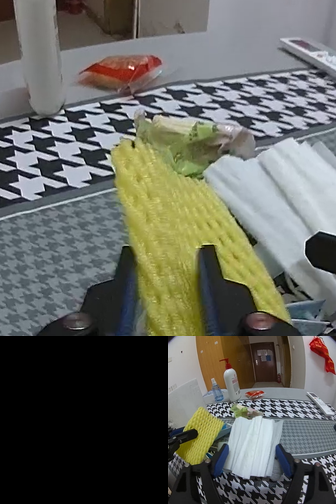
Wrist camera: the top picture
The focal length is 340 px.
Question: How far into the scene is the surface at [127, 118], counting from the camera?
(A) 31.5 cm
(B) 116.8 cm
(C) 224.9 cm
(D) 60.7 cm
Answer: (A)

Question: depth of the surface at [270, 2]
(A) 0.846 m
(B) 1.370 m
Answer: (B)

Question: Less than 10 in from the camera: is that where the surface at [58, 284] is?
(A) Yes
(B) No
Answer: (A)

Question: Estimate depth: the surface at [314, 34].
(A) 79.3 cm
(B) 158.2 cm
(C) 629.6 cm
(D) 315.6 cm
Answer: (B)

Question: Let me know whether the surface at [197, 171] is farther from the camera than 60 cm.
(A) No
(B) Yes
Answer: (A)

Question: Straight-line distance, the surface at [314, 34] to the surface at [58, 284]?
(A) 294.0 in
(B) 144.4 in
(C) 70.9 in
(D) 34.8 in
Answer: (C)

